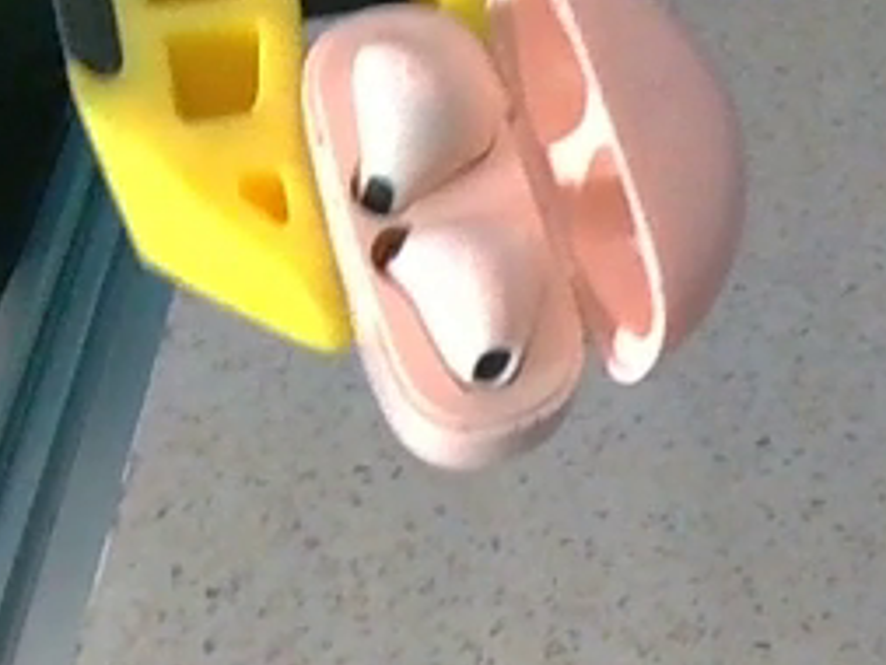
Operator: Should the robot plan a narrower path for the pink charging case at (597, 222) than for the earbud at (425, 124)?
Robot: No
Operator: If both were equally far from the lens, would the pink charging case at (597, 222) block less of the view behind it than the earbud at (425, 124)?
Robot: No
